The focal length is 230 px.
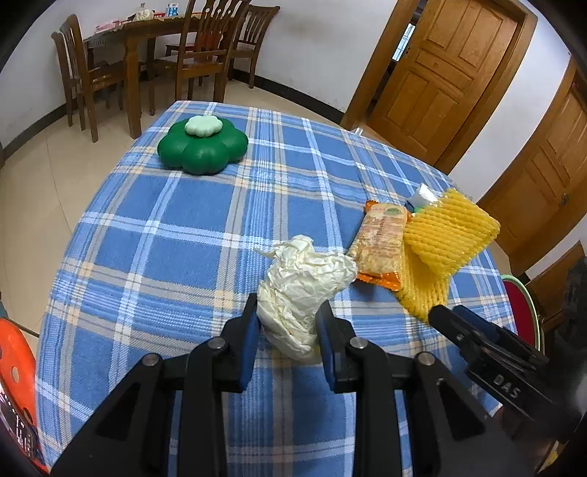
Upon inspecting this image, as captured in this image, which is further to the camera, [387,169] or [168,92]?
[168,92]

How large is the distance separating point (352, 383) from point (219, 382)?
0.142 ft

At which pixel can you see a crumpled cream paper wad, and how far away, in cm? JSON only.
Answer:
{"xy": [305, 286], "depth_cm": 10.1}

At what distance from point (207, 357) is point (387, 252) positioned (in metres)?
0.145

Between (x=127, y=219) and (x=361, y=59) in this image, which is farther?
(x=361, y=59)

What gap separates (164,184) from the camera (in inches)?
7.10

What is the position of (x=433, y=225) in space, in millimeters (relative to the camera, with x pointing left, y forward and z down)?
(-133, 181, -16)

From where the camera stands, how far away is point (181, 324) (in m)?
0.123

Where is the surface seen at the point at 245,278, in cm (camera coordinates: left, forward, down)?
(3.1, 15.3, 2.5)

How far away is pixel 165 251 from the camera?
0.146 m

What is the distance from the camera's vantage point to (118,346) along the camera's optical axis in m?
0.099

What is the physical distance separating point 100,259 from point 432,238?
0.896 feet

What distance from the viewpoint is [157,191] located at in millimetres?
173

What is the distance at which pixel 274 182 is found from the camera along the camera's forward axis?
21.7 centimetres

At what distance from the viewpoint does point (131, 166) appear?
181 millimetres

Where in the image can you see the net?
(440, 242)

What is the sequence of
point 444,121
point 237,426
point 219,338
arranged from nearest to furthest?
point 219,338
point 237,426
point 444,121

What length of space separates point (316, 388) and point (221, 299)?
8.5cm

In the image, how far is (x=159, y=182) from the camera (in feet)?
0.586

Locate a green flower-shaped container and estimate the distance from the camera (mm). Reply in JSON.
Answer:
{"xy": [202, 147], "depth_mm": 184}
